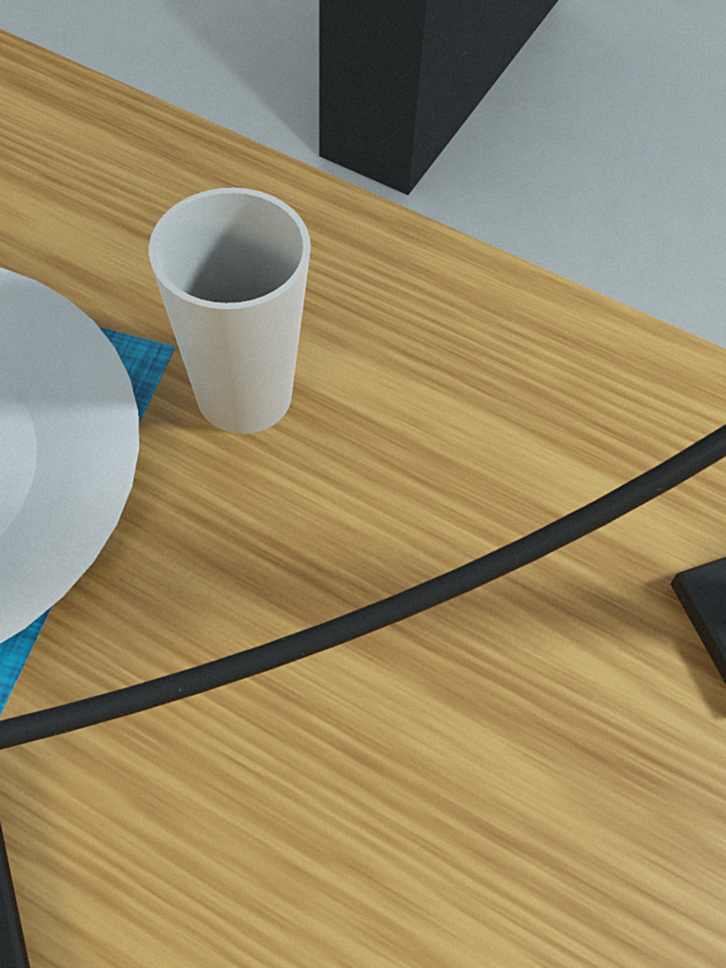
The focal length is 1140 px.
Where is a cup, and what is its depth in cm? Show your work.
Location: (230, 267)
Edge pixels: (173, 330), (305, 286)
Apparent span = sqrt((305 - 173)**2 + (330 - 286)**2) = 139 px
Real span ~ 6.0 cm
Distance from the camera = focal length * real span / apparent span = 1140 * 6.0 / 139 = 49.2 cm
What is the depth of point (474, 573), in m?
0.33
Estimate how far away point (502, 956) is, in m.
0.43
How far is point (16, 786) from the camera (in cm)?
45.5
